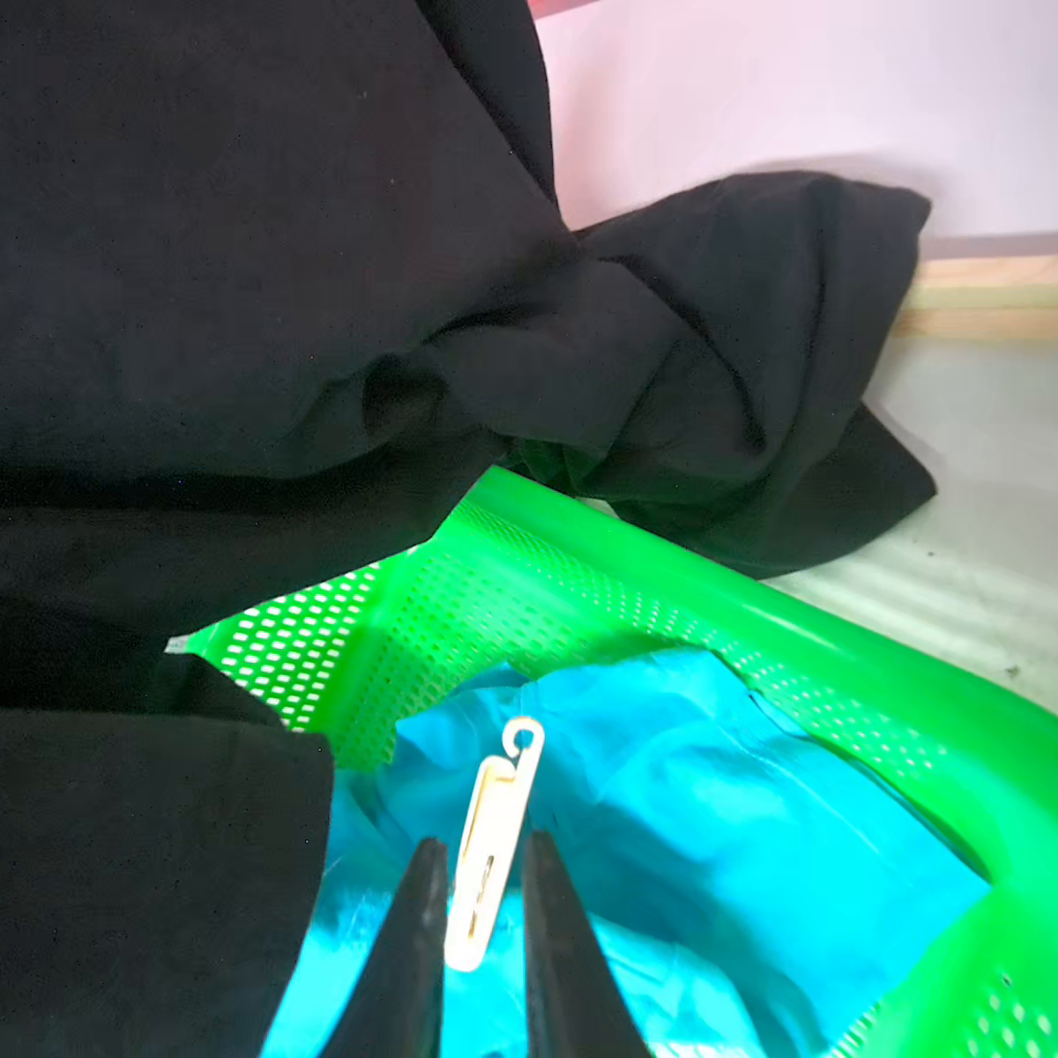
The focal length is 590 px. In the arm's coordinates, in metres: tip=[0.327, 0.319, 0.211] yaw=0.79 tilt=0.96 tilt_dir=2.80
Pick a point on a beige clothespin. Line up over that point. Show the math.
Beige clothespin: at (488, 852)
Going straight down, the gripper lands at: (717, 815)
Error right in the image ≈ 0.001 m
Error up in the image ≈ 0.002 m
Image right, in the arm's axes = (cos(yaw), sin(yaw)) = (cos(0.79), sin(0.79)) = (0.704, 0.710)
Image up, in the arm's axes = (-sin(yaw), cos(yaw)) = (-0.710, 0.704)
Move = error right × image right + error up × image up = 0.001 × (0.704, 0.710) + 0.002 × (-0.710, 0.704) = (-0.001, 0.002) m
New position = tip + move = (0.327, 0.319) + (-0.001, 0.002) = (0.326, 0.321) m
Distance to move = √((-0.001)² + 0.002²) = 0.002 m
Lined up before moving (within 0.02 m)? 0.002 < 0.02, so yes
